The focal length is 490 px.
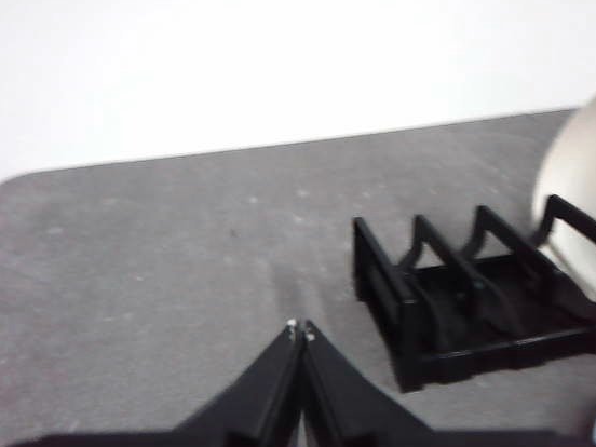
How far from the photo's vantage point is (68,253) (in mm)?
541

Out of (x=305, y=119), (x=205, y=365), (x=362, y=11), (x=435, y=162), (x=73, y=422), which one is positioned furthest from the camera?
(x=305, y=119)

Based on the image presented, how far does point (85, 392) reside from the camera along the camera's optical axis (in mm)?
356

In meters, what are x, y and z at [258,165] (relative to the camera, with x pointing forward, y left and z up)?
(0.725, 0.058, 0.085)

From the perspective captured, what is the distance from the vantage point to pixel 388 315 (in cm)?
35.4

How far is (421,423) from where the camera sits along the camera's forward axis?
0.263 feet

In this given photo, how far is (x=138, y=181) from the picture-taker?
0.704 metres

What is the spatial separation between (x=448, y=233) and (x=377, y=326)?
0.575 ft

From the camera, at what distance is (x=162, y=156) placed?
794mm

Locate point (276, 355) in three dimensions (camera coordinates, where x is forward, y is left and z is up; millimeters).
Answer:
(107, 5, -29)

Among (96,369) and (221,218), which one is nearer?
(96,369)

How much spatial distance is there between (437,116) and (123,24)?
50.6 cm

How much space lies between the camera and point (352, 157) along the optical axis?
0.728 m

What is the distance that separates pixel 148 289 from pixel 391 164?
1.264ft

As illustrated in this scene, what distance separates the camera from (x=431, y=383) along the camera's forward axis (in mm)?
340

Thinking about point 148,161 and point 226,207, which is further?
point 148,161

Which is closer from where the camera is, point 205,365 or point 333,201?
point 205,365

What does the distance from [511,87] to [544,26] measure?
101 mm

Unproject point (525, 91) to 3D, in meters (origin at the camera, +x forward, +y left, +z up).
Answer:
(0.836, -0.383, 0.223)

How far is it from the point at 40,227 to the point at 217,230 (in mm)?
224

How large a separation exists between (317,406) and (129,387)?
1.001 feet

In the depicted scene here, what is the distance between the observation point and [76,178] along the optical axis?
0.736 meters

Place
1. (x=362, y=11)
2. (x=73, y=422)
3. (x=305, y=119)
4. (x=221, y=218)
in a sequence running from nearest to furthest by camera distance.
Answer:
(x=73, y=422) < (x=221, y=218) < (x=362, y=11) < (x=305, y=119)
